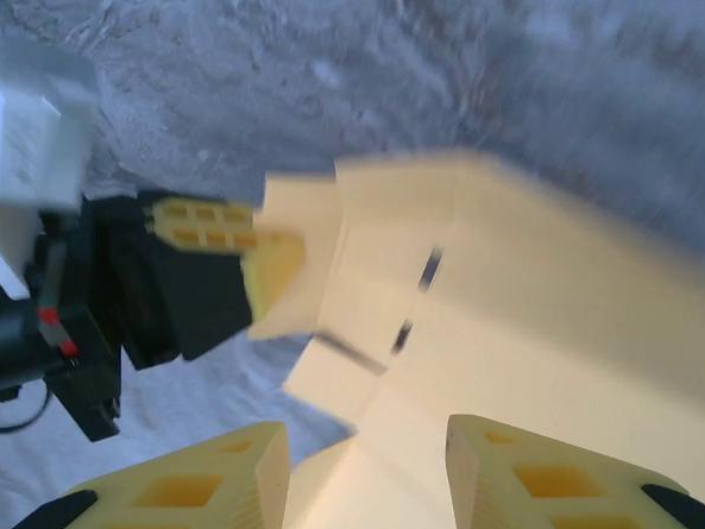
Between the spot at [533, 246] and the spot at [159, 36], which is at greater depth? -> spot at [159, 36]
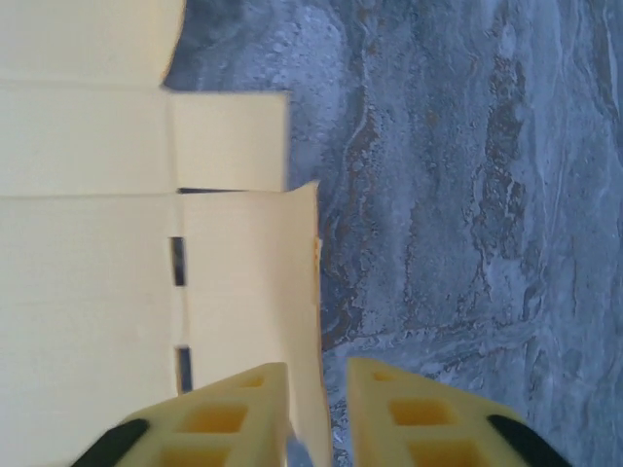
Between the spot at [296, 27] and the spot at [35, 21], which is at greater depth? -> spot at [296, 27]
